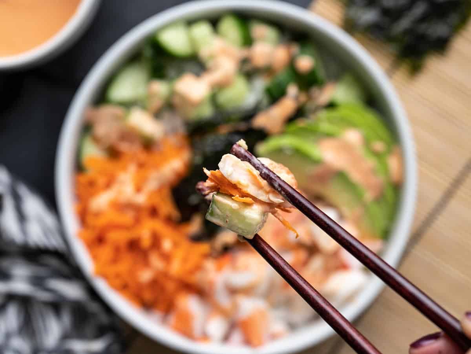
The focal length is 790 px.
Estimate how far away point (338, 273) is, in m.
0.394
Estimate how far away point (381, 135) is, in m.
0.398
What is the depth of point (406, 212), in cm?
38.5
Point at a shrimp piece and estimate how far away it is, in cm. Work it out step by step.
Location: (254, 180)
Opposite edges: (219, 163), (295, 188)
Apparent size = sqrt((295 - 219)^2 + (188 - 163)^2) = 80 px
Real size ≈ 2.7 cm
Distance from the camera = focal length * real size / apparent size = 790 * 2.7 / 80 = 26.7 cm
